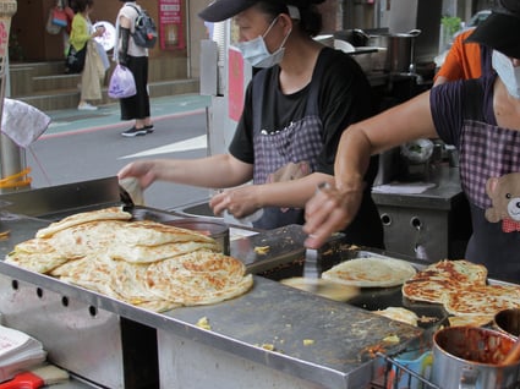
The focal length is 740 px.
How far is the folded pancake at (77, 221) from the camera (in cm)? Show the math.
Edge pixels: (35, 234), (131, 214)
True span ≈ 30.1 cm
Span in pixels = √((131 - 35)² + (234 - 214)²) = 98 px
Distance from the camera = focal length × true span / span in pixels = 740 × 30.1 / 98 = 227.3 cm
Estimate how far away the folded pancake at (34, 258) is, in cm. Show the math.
Edge pixels: (15, 245), (64, 263)
True span ≈ 14.2 cm
Span in pixels = √((64 - 15)² + (263 - 245)²) = 52 px
Distance from the camera = focal length × true span / span in pixels = 740 × 14.2 / 52 = 202.1 cm
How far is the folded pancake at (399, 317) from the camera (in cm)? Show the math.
Edge pixels: (375, 311), (418, 324)
True span ≈ 10.7 cm
Span in pixels = √((418 - 375)² + (324 - 311)²) = 45 px
Distance from the camera = focal length × true span / span in pixels = 740 × 10.7 / 45 = 176.0 cm
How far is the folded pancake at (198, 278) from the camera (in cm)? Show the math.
Edge pixels: (149, 290), (246, 267)
True span ≈ 25.0 cm
Span in pixels = √((246 - 149)² + (290 - 267)²) = 100 px
Distance from the camera = focal length × true span / span in pixels = 740 × 25.0 / 100 = 185.0 cm
